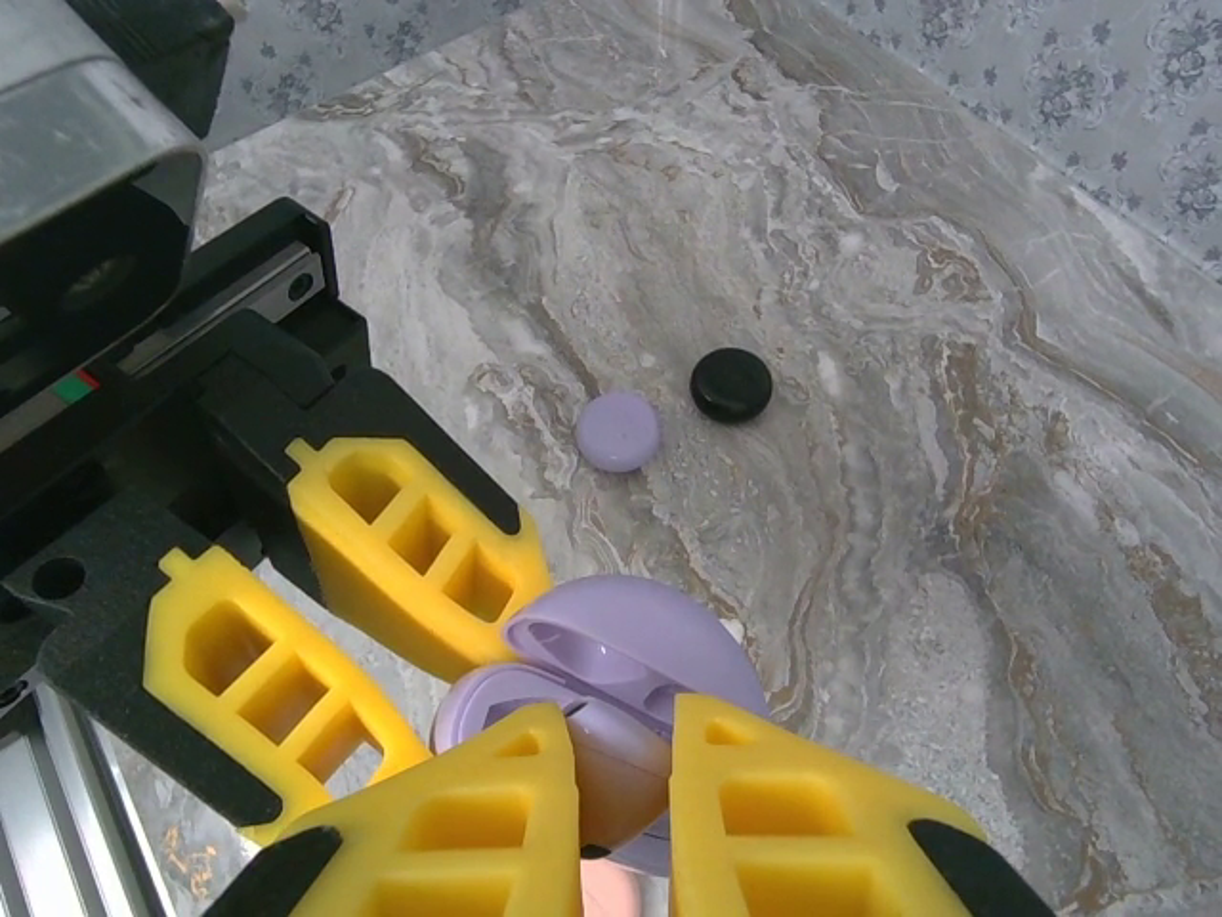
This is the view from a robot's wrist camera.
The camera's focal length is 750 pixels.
If the picture were mirrored top-to-bottom, would the earbud at (x=621, y=765) then sit nearer the bottom edge than the lilac puck at (x=617, y=430)?
=> No.
Counting pixel rows from the top of the image, which of the black puck at (x=730, y=384) or the earbud at (x=621, y=765) has the higher row index?
=> The earbud.
Suppose a depth sensor's output is colored so far things are bright and near things are dark. Which of the earbud at (x=621, y=765) or the lilac puck at (x=617, y=430) shows up brighter?
=> The lilac puck.
